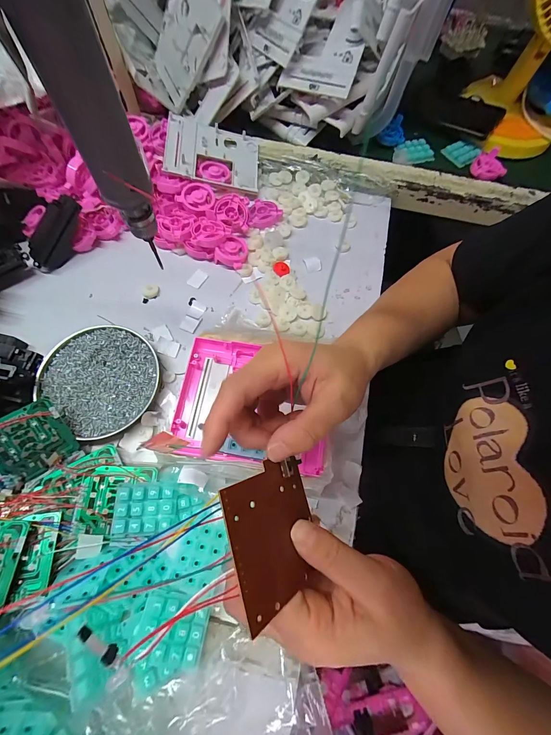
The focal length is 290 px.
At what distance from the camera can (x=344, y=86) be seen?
0.431 meters

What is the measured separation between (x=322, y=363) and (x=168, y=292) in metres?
0.299

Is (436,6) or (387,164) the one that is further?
(387,164)

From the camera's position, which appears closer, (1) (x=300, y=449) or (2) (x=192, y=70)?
(1) (x=300, y=449)

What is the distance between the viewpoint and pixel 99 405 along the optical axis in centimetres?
34.3

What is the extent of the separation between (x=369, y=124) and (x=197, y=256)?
14.31 inches

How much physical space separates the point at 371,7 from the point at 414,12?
77 millimetres

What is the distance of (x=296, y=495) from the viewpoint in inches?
7.73

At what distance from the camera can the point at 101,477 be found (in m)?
0.304

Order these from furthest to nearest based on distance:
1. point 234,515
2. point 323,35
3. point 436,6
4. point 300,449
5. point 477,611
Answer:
point 323,35
point 436,6
point 477,611
point 300,449
point 234,515

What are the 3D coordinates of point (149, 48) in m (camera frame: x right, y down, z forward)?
(-0.232, -0.588, 0.540)

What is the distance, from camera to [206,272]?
43.2 cm

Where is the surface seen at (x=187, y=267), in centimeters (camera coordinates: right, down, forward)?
(-12.8, -14.7, 42.8)

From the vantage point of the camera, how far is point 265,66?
46.4 centimetres

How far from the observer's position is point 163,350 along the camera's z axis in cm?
38.0

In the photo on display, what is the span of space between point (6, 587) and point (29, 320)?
0.301m

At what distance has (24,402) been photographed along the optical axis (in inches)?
13.18

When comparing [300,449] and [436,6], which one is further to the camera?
[436,6]

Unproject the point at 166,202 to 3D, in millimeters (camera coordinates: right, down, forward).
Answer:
(-165, -251, 444)

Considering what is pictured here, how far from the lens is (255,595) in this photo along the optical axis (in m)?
0.146

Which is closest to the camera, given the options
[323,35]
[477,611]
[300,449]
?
[300,449]

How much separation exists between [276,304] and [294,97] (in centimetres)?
35.2

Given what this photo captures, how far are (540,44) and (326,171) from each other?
0.386 m
